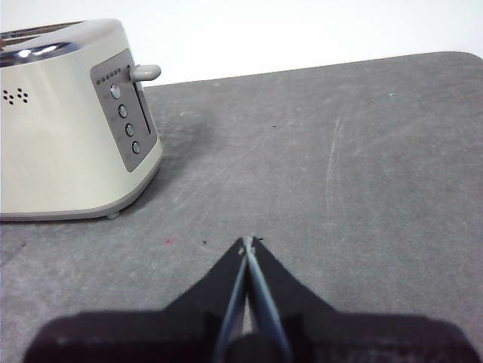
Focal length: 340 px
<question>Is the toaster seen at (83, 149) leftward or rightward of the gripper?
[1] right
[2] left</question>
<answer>2</answer>
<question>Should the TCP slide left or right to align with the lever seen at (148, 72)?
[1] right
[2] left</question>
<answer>2</answer>
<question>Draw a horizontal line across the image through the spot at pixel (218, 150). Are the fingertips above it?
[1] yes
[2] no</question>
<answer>2</answer>
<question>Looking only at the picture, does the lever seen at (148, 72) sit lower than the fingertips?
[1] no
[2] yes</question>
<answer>1</answer>
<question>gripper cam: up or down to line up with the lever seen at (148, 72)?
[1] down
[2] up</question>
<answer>2</answer>
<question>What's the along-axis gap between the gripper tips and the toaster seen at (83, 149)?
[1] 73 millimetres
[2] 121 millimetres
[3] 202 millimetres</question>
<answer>3</answer>
